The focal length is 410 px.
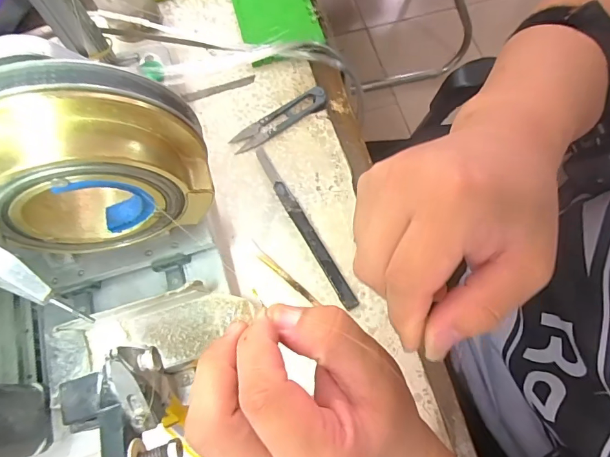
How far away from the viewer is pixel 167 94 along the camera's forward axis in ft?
0.654

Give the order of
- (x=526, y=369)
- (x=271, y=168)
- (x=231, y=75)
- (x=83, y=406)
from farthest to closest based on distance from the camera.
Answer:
(x=231, y=75)
(x=271, y=168)
(x=526, y=369)
(x=83, y=406)

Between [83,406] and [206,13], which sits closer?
[83,406]

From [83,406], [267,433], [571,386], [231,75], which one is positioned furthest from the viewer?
[231,75]

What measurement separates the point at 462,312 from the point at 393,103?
43.38 inches

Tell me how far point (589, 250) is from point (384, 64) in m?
1.102

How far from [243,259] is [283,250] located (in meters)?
0.035

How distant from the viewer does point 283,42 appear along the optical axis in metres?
0.393

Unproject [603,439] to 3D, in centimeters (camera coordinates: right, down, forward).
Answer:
(17.3, 12.3, 23.7)

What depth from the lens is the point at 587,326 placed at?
0.258 meters

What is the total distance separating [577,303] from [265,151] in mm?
273

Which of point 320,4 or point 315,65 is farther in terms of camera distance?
point 320,4

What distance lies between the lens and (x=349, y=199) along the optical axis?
0.363 meters

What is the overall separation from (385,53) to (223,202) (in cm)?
107.8

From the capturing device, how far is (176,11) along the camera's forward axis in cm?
45.0

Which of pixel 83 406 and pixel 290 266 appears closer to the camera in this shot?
pixel 83 406

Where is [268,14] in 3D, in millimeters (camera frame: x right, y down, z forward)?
(-38, -222, 424)

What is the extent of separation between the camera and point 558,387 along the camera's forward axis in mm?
273

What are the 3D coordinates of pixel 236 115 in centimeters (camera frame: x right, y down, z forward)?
(-6.7, -11.1, 40.0)

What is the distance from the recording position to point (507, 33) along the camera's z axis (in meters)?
1.328

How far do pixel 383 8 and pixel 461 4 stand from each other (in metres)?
0.451

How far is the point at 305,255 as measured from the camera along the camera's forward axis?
34.7 cm

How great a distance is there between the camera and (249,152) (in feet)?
1.257
